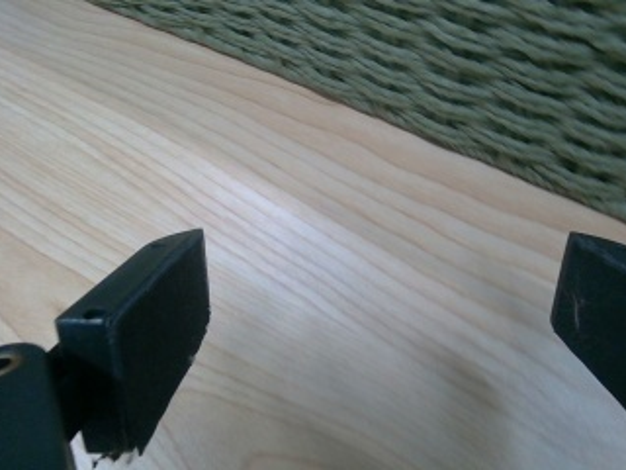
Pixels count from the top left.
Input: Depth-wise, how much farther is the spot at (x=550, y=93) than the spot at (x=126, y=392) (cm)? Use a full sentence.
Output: Behind the spot at (x=126, y=392), at a greater camera distance, sits the spot at (x=550, y=93), by 6.0 cm.
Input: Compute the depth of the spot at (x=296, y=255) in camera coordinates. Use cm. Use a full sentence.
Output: Relative to the camera, the spot at (x=296, y=255) sits at a depth of 14.3 cm.
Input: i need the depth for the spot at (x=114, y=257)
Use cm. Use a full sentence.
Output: The range from the camera to the spot at (x=114, y=257) is 14.7 cm.
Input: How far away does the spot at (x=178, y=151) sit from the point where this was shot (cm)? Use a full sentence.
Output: In camera coordinates, the spot at (x=178, y=151) has a depth of 17.6 cm.
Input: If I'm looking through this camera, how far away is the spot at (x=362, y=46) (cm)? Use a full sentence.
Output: Relative to the camera, the spot at (x=362, y=46) sits at a depth of 15.7 cm.
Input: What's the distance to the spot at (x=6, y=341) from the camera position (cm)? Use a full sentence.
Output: As far as I can tell, the spot at (x=6, y=341) is 13.4 cm from the camera.
